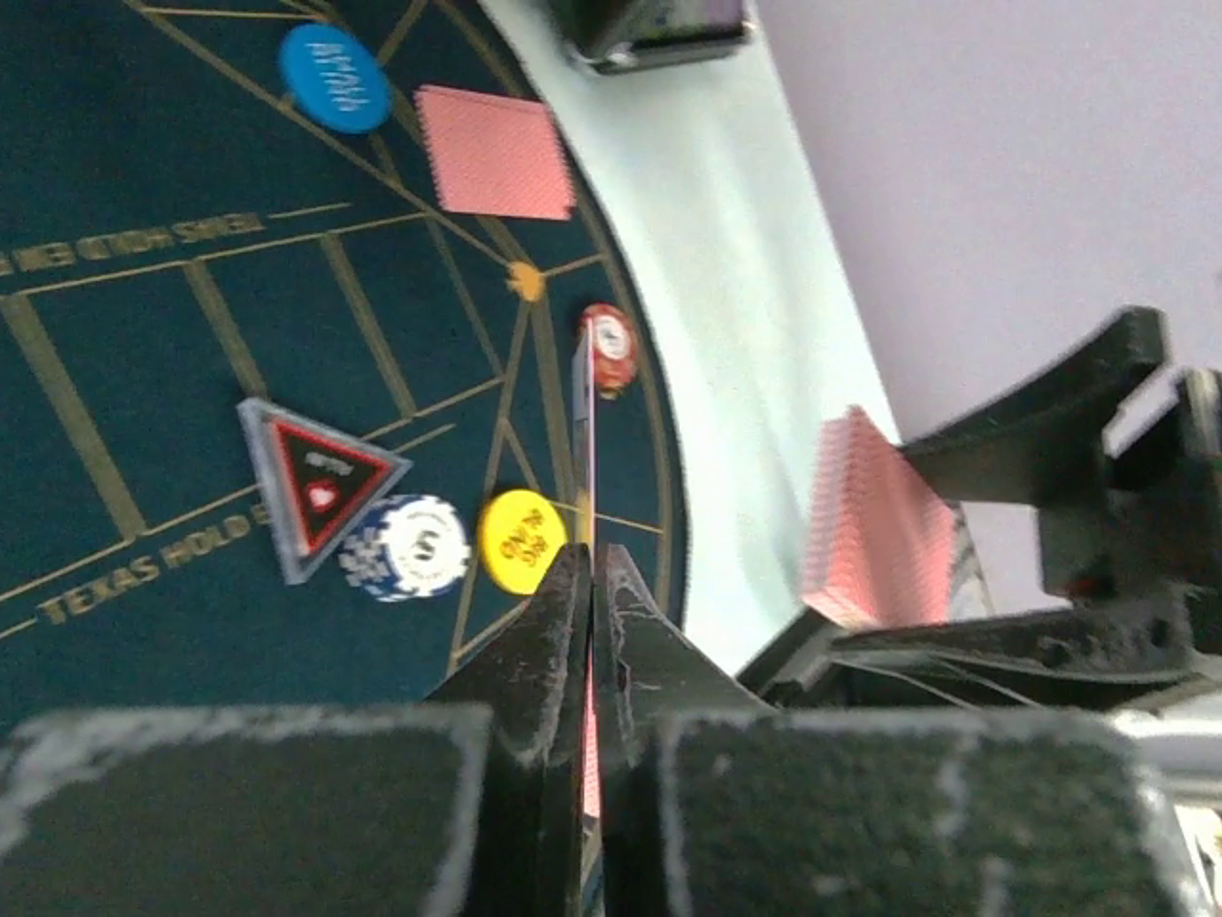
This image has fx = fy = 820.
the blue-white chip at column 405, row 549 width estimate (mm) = 50
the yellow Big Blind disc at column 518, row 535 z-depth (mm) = 392
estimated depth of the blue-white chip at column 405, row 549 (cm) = 31.4
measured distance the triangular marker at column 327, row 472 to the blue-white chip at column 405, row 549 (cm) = 4.5
